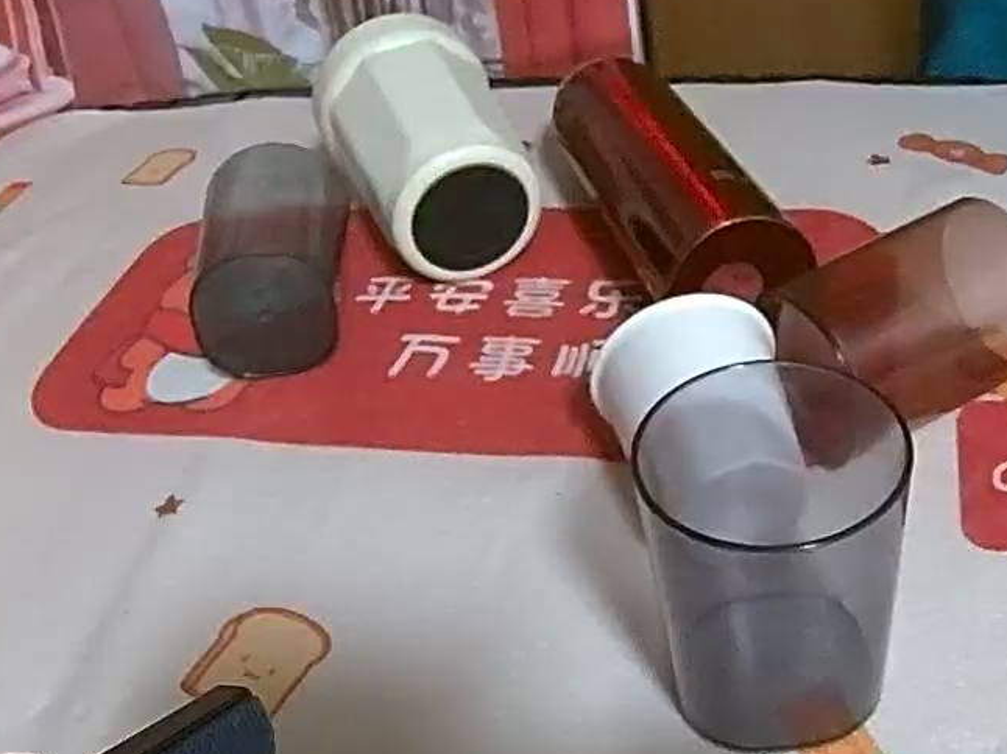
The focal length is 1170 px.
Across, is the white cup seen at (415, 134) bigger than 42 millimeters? Yes.
